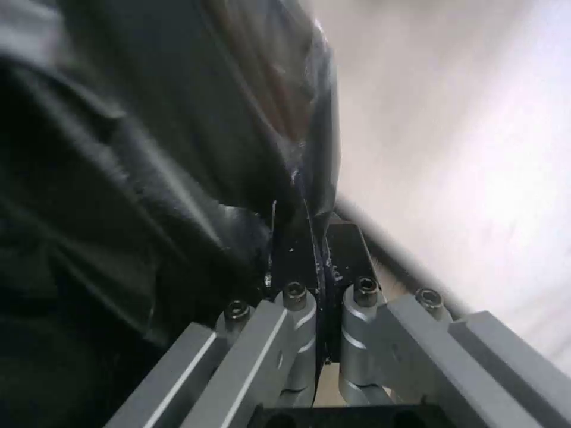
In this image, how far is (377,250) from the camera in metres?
0.538

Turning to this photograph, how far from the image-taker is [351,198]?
52.1 centimetres
